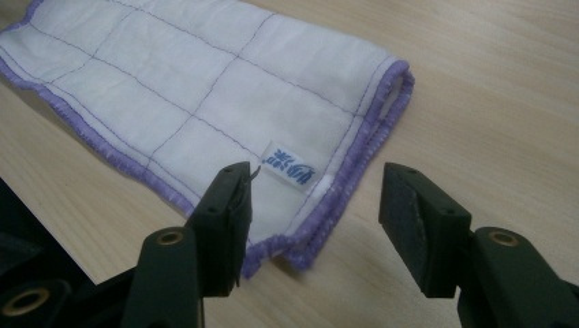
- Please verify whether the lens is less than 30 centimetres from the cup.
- This photo doesn't show any cup.
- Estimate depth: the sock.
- I can't tell, because I don't see any sock.
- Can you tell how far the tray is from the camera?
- I'd need a view that shows the tray, and this one doesn't.
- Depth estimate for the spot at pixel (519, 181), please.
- About 13.2 centimetres from the camera.
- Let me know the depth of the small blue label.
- I'd say 14.9 centimetres.
